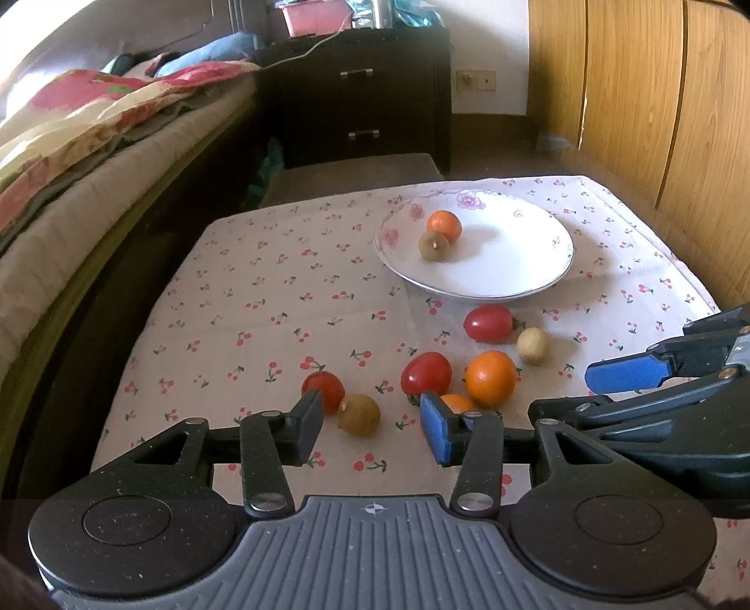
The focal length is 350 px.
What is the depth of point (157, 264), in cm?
36.3
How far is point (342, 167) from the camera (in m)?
0.550
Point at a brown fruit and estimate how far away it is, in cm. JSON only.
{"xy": [357, 411], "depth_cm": 20.4}
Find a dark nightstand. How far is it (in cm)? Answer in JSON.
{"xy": [371, 92], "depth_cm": 87.3}
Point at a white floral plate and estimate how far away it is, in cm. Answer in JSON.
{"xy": [511, 250], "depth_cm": 32.5}
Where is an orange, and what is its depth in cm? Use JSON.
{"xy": [491, 373], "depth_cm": 20.3}
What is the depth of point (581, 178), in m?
0.441
